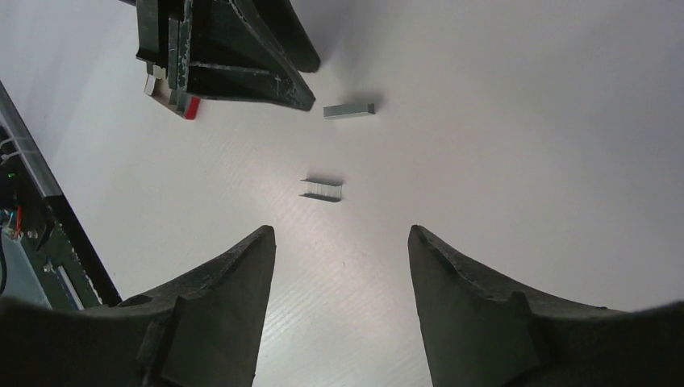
Operator: How far into the scene is the surface at [190, 92], counting from the camera in centimeters?
Robot: 20.5 cm.
Operator: Camera distance of the surface at [90, 87] in centimeters?
Robot: 40.9 cm.
Operator: i need the depth for the surface at [257, 285]
I need it in centimeters.
Robot: 11.8 cm.
Operator: Check: the surface at [261, 156] nearer than 10 cm to camera? (yes/no)
Robot: No.
Operator: Work out how far the surface at [261, 156] is from the surface at [257, 285]. I need it in centimeters.
Robot: 19.5 cm.
Operator: Please report the distance between the lens and the surface at [283, 23]. I need it in centimeters.
Robot: 23.2 cm.
Operator: What's the distance from my viewpoint to the surface at [189, 372] in centimeters?
Robot: 6.7 cm.
Operator: Estimate the distance between the camera and the surface at [65, 51]. I need it in centimeters.
Robot: 42.6 cm.
